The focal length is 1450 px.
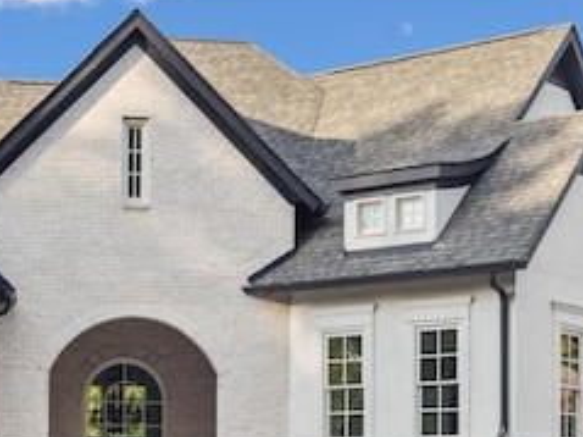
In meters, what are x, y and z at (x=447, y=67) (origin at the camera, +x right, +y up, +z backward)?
(2.67, 2.59, -25.42)

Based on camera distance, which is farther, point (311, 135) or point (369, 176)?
point (311, 135)

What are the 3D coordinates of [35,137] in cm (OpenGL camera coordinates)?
(-381, 120, -2148)

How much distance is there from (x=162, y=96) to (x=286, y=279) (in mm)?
3379

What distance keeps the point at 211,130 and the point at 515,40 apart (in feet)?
20.0

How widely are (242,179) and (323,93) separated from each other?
538cm

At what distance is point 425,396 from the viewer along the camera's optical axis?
66.7 feet

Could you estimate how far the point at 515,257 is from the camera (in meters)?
19.2

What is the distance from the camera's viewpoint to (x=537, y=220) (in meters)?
19.9

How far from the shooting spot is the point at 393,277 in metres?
20.1

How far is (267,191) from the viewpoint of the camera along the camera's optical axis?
2202cm

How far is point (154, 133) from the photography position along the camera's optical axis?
21791 mm

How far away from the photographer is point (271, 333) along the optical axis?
21646 mm

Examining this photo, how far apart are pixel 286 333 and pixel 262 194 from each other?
7.03 feet

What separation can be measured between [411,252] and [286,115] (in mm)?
5862

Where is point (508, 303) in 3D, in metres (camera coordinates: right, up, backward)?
(2.91, -1.16, -19.65)

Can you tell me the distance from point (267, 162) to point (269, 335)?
8.52ft

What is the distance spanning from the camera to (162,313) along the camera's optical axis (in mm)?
21437

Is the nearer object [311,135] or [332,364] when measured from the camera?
[332,364]

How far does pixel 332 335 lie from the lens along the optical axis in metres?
21.3
